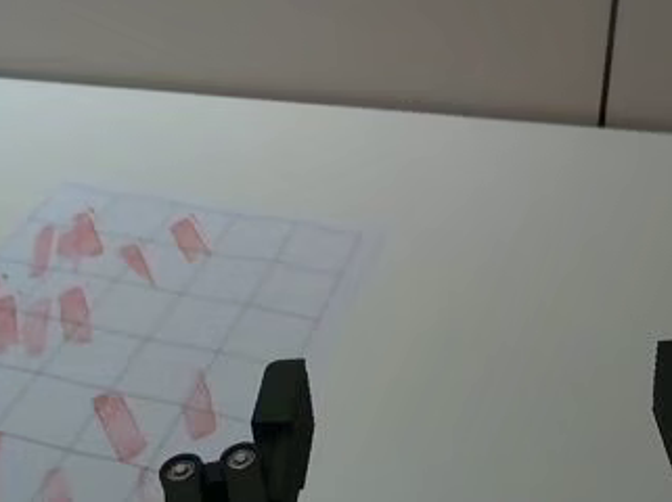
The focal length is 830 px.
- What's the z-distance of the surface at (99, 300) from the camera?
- Around 45.1cm.
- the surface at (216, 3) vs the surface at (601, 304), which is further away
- The surface at (216, 3) lies farther out.
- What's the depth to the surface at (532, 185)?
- The camera is 48.0cm from the surface at (532, 185).
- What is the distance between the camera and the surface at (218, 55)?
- 56.6cm, roughly.
